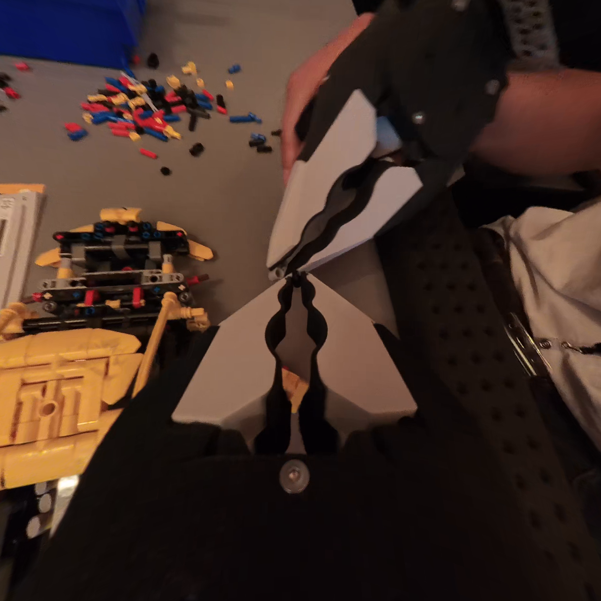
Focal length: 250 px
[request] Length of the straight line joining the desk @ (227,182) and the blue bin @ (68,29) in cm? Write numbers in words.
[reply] Twenty-one centimetres.
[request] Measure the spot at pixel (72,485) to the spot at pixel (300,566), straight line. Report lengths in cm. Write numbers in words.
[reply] Fourteen centimetres.
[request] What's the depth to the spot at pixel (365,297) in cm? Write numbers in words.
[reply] Twenty-three centimetres.
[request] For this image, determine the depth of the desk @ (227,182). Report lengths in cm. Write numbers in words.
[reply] Twenty-five centimetres.
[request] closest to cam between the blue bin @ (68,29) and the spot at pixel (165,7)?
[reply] The blue bin @ (68,29).
